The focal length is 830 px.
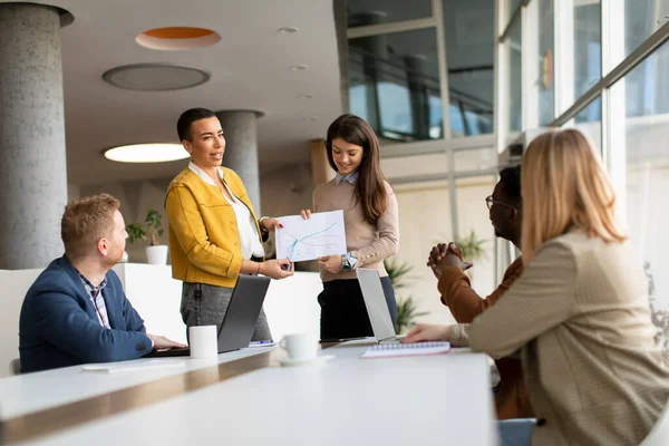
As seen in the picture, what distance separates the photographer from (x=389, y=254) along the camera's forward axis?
10.7ft

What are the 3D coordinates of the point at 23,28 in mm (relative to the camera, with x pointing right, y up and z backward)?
(-2194, 1374, -5871)

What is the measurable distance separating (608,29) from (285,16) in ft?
8.84

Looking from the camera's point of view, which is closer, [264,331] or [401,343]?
[401,343]

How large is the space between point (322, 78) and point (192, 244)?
6502mm

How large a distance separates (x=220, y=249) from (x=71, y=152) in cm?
1003

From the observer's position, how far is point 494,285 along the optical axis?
470 inches

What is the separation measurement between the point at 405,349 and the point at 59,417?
949 mm

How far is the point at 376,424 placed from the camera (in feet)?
3.62

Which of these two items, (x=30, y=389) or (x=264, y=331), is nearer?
(x=30, y=389)

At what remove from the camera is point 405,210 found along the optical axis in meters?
12.2

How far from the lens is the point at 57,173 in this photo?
19.2 ft

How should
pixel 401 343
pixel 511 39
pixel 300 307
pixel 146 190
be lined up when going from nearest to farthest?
pixel 401 343 < pixel 300 307 < pixel 511 39 < pixel 146 190

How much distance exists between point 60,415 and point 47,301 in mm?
1066

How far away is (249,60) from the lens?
8.38m

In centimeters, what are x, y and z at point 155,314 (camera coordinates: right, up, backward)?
(-124, -64, -576)

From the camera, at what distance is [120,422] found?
1225mm

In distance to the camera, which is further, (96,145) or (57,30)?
(96,145)

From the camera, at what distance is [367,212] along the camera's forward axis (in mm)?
3361

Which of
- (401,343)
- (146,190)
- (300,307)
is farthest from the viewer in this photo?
(146,190)

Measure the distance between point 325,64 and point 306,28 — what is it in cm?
126

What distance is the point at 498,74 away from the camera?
1141cm

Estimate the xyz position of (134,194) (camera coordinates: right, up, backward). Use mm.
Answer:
(-3684, 523, -15297)
